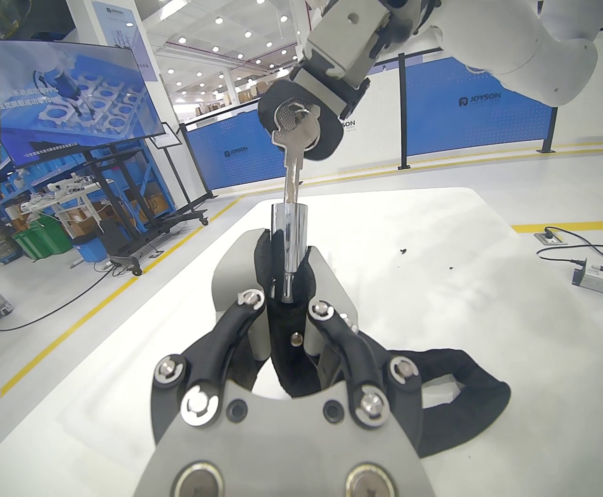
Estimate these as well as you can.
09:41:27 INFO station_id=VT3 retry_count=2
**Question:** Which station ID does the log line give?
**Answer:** VT3

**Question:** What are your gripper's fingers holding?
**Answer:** A shiny metal cylinder

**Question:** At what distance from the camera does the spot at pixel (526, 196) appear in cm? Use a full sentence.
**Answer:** The camera's distance to the spot at pixel (526, 196) comes out to 156 cm.

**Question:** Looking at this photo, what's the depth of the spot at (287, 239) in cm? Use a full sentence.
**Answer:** Seen from the camera, the spot at (287, 239) lies at a depth of 11 cm.

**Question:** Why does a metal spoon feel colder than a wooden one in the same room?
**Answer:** Metal conducts heat away from your hand faster than wood does.

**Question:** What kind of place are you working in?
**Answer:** A large, brightly lit industrial hall

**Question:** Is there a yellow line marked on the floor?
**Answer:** Yes, yellow lines are marked on the floor.

